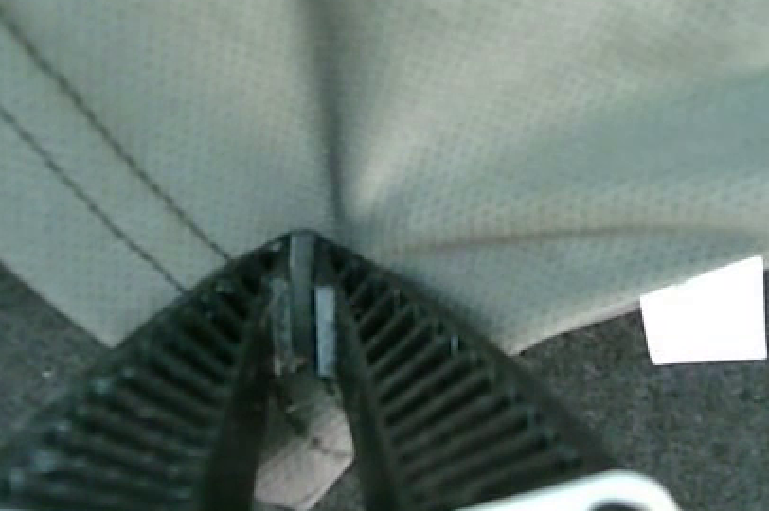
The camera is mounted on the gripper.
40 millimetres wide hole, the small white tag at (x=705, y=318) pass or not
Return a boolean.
true
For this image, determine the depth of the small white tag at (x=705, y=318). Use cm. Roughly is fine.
12 centimetres
